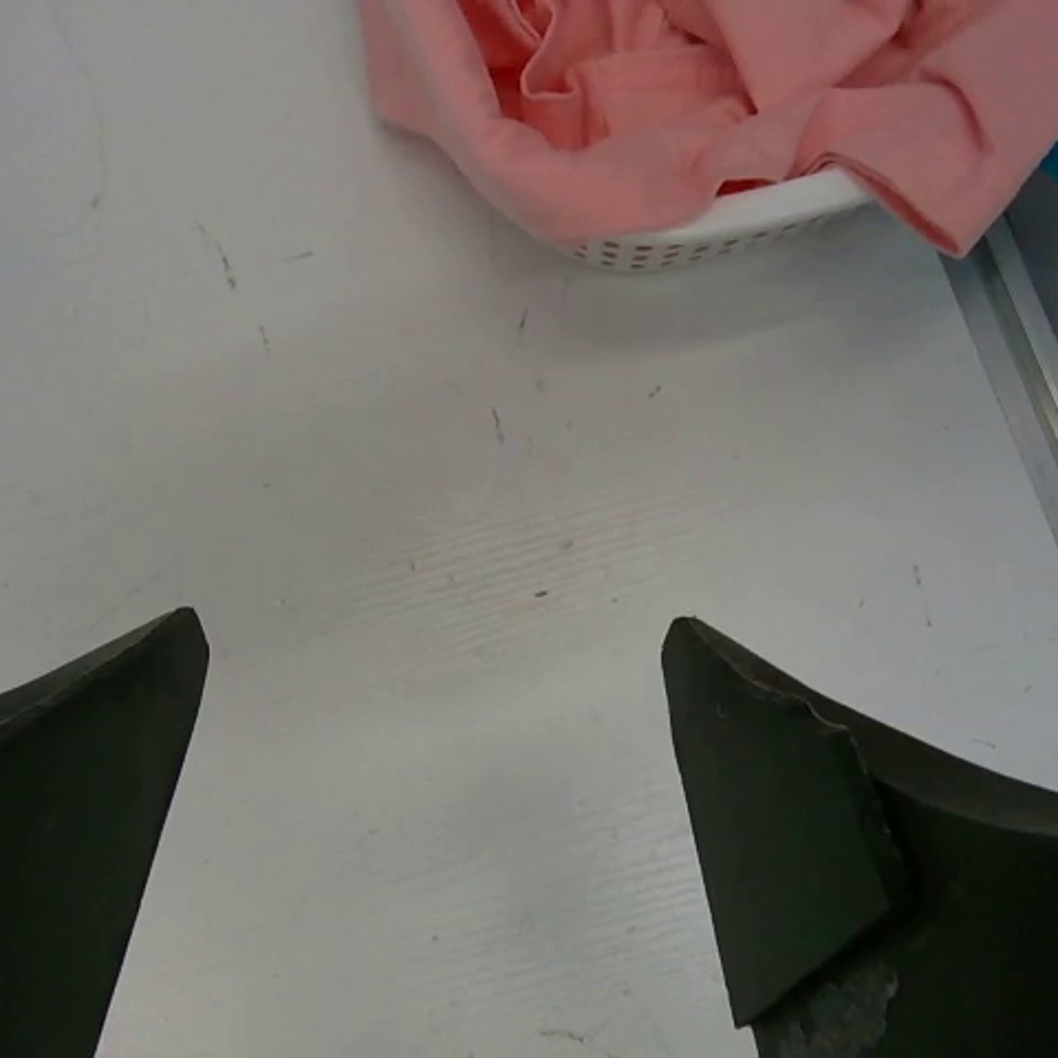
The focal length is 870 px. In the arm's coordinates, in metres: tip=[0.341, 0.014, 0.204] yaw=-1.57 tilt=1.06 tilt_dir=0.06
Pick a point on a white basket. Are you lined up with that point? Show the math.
White basket: pixel (748, 219)
Where the gripper would land if lowered straight down: (500, 667)
Error right in the image ≈ 0.080 m
Error up in the image ≈ 0.134 m
Image right, in the arm's axes = (cos(yaw), sin(yaw)) = (cos(-1.57), sin(-1.57)) = (0.001, -1.000)
Image up, in the arm's axes = (-sin(yaw), cos(yaw)) = (1.000, 0.001)
Move = error right × image right + error up × image up = 0.080 × (0.001, -1.000) + 0.134 × (1.000, 0.001) = (0.134, -0.080) m
Target = tip + move = (0.341, 0.014) + (0.134, -0.080) = (0.475, -0.066) m
Length of the move = √(0.134² + (-0.080)²) = 0.156 m
Lined up (within 0.02 m)? 0.156 ≥ 0.02, so no
